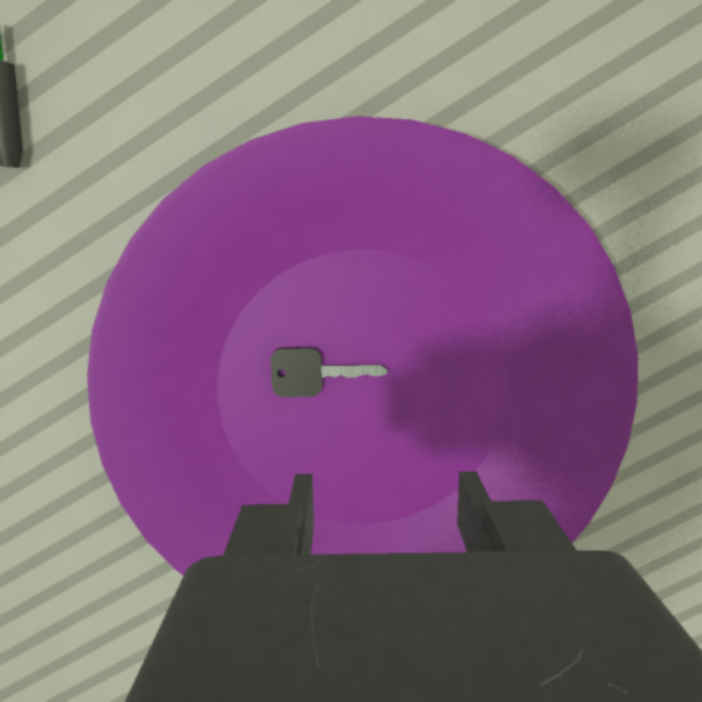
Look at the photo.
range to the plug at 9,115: 20.7 centimeters.
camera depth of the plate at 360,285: 23.1 centimeters.
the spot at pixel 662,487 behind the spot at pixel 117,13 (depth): 5.7 centimeters.
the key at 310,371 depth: 23.7 centimeters.
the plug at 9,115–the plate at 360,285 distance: 15.5 centimeters.
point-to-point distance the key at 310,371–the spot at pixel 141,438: 8.1 centimeters.
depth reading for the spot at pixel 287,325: 23.5 centimeters.
